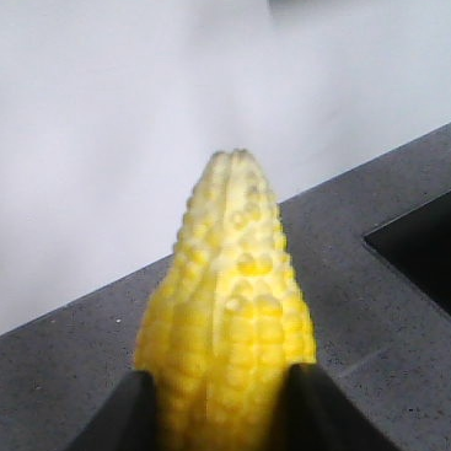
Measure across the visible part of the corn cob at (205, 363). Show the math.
Real span ≈ 3.0 cm
Opposite edges: (134, 363), (291, 363)
Apparent span = 291 − 134 = 157 px
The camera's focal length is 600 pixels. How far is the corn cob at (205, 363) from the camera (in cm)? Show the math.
Distance from the camera = focal length × real span ÷ apparent span = 600 × 3.0 ÷ 157 = 11.5 cm
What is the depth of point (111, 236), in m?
0.620
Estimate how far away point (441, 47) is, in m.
0.739
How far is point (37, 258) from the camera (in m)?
0.582
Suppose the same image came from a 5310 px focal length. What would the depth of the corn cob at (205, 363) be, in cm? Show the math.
Distance from the camera = focal length × real span ÷ apparent span = 5310 × 3.0 ÷ 157 = 101.5 cm
